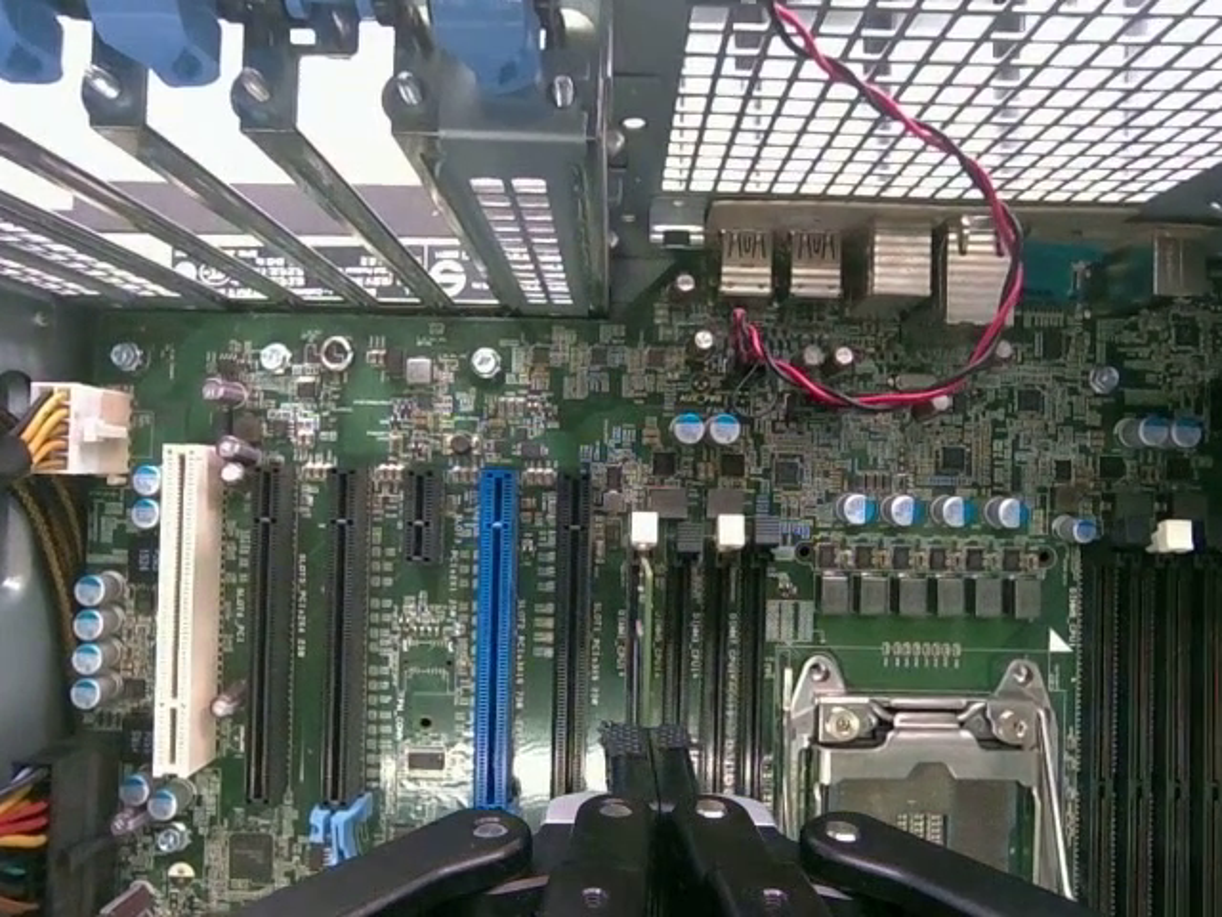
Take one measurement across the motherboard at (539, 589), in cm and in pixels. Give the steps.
Actual size ≈ 26.7 cm
Endpoints: (127, 602), (1085, 573)
Size in pixels = √((1085 − 127)² + (602 − 573)²) = 958 px
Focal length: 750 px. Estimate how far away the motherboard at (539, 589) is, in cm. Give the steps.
Distance from the camera = focal length × actual size / size in pixels = 750 × 26.7 / 958 = 20.9 cm
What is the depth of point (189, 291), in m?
0.191
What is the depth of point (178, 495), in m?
0.195
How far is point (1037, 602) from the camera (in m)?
0.202
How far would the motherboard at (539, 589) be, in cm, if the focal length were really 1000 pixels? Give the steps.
Distance from the camera = focal length × actual size / size in pixels = 1000 × 26.7 / 958 = 27.9 cm
